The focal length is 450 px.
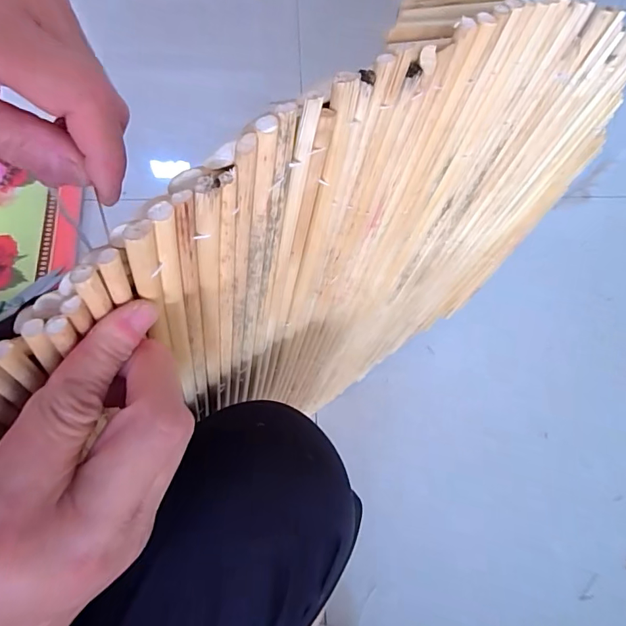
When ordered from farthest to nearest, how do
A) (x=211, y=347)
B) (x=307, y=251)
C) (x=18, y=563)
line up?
(x=211, y=347) > (x=307, y=251) > (x=18, y=563)

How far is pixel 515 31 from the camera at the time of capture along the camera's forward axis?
6.74 inches

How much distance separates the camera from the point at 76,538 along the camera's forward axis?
0.136 metres

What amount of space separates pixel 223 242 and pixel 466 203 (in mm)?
195

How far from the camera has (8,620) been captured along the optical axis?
0.136m

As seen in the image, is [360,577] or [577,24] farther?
[360,577]

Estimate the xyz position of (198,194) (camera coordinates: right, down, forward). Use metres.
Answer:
(-0.036, -0.037, 0.140)

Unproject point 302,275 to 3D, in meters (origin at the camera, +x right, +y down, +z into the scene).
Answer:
(-0.005, -0.020, 0.236)

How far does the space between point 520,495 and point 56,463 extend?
27.03 inches

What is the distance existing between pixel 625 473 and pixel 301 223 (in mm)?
738

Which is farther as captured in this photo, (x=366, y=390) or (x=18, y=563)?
(x=366, y=390)

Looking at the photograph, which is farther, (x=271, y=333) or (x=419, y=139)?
(x=271, y=333)

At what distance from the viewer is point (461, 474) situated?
676 mm

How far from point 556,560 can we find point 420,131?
2.197ft

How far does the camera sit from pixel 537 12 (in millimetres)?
168

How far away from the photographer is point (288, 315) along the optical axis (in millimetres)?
267

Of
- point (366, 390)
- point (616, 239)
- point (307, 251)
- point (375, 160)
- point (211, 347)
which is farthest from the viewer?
point (616, 239)

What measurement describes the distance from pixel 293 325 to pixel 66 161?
0.157m

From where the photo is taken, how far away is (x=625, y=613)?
1.992 feet

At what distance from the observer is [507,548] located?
25.22 inches

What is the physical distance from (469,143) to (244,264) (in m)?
0.133

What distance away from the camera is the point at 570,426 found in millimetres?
711

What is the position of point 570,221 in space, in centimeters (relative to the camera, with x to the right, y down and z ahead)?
(51.0, -18.3, 88.3)
